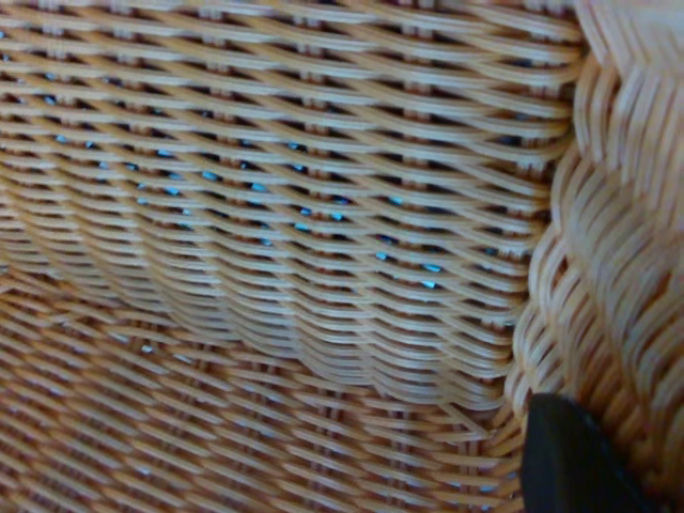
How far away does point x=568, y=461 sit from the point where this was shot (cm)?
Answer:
10 centimetres or so.
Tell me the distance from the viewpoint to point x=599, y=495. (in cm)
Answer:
9 centimetres from the camera.
